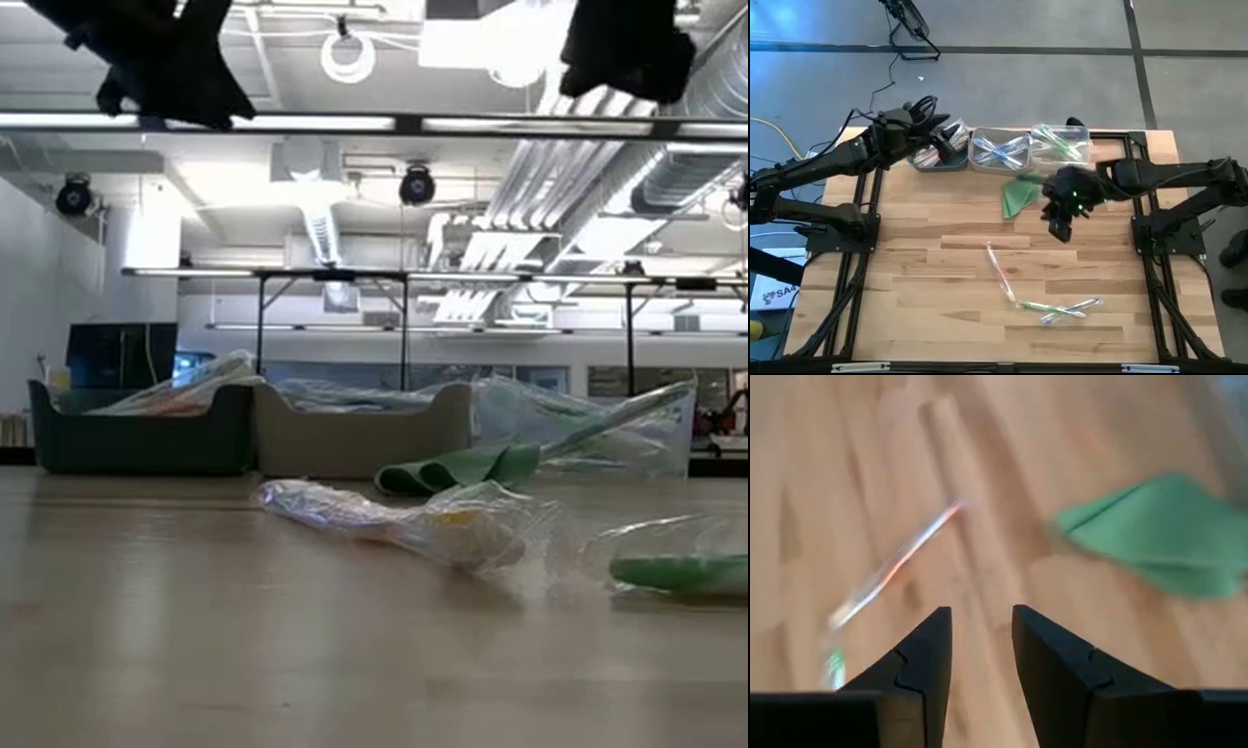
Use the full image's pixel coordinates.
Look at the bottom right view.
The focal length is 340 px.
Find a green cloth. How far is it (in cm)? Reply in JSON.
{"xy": [1168, 545], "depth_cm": 30.0}
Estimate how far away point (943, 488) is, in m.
0.382
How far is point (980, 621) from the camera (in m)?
0.338
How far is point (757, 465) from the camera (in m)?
0.454
